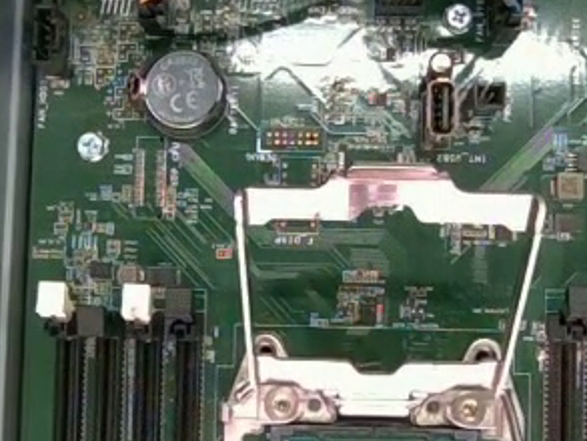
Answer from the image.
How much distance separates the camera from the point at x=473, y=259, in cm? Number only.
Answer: 20.2
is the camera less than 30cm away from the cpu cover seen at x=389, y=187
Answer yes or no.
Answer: Yes
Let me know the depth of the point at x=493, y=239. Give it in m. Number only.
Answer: 0.203
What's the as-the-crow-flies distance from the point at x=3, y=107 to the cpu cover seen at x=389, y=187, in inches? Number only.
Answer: 4.1
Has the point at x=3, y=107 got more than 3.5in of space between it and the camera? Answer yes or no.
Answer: Yes
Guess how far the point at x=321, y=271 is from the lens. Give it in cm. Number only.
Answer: 20.4
